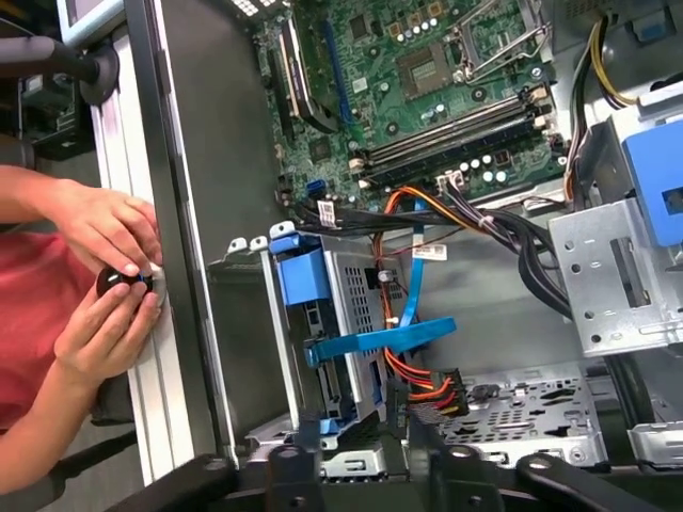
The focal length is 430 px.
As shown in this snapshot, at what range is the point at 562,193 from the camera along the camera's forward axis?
1.039 ft

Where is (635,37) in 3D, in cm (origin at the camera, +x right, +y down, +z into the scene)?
(21.4, -16.1, 30.2)

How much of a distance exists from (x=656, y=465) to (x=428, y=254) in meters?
0.18

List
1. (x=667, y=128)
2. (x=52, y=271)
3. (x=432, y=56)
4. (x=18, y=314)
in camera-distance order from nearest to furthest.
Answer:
(x=667, y=128) < (x=432, y=56) < (x=18, y=314) < (x=52, y=271)

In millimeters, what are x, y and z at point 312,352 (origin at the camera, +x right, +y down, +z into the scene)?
(-12, 41, 191)

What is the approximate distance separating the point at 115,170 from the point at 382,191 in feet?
1.28

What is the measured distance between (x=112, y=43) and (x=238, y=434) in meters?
0.57

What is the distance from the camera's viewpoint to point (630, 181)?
0.573 ft

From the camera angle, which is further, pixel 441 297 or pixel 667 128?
pixel 441 297

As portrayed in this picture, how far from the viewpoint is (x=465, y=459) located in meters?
0.11

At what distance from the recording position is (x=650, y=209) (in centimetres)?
16.1

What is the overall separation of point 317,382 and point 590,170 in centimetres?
20.3

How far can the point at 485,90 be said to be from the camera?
0.34 metres

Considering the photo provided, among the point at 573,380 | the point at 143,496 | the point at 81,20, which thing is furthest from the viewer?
the point at 81,20

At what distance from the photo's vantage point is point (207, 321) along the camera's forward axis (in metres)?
0.26

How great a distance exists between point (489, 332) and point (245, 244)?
213mm

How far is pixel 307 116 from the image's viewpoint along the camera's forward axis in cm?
33.3

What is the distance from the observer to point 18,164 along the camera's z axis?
731 mm

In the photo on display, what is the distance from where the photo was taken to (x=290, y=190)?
41.0 cm

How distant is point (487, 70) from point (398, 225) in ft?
0.49

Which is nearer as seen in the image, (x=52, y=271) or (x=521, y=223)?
(x=521, y=223)

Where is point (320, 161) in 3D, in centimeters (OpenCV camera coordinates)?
(-1.7, -9.4, 40.1)
